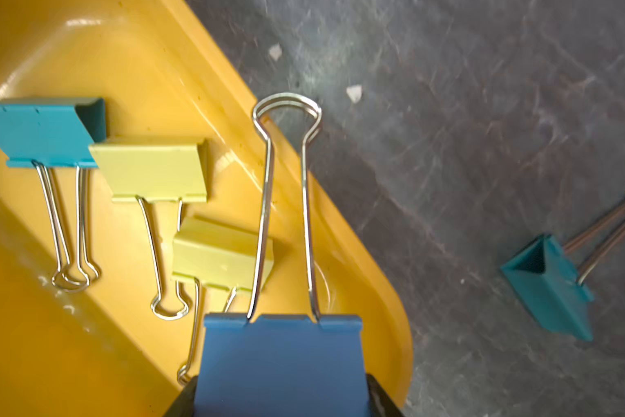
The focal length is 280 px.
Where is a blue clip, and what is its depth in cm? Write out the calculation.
Pixel: (43, 130)
Edges: (34, 99), (35, 160)
Apparent size = sqrt((35 - 34)**2 + (160 - 99)**2) = 61 px
Actual size ~ 3.0 cm
Distance from the camera = focal length * actual size / apparent size = 280 * 3.0 / 61 = 13.8 cm
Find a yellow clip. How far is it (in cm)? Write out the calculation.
Pixel: (155, 169)
Edges: (100, 169), (204, 170)
Apparent size = sqrt((204 - 100)**2 + (170 - 169)**2) = 104 px
Actual size ~ 5.1 cm
Distance from the camera = focal length * actual size / apparent size = 280 * 5.1 / 104 = 13.7 cm
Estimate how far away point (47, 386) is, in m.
0.137
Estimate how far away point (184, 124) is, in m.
0.152
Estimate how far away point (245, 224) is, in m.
0.161
